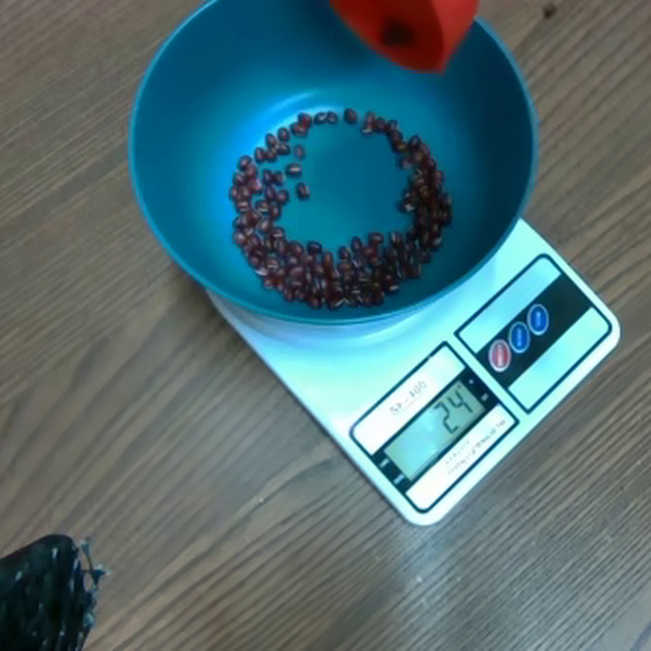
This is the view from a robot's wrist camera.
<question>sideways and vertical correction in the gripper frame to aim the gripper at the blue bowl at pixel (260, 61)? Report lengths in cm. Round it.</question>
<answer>Left: 6 cm, up: 6 cm.</answer>
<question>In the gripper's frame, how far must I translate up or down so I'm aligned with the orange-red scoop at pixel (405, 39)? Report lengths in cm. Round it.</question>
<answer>Up: 7 cm.</answer>
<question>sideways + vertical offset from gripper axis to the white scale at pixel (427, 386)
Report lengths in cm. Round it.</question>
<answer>Right: 2 cm, down: 8 cm.</answer>
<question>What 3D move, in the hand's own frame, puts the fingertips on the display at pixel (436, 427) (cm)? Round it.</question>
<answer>Right: 2 cm, down: 10 cm, forward: 19 cm.</answer>
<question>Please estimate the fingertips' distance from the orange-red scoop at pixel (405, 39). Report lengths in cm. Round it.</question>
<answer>20 cm.</answer>
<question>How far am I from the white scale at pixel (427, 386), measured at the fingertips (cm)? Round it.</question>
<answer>22 cm.</answer>
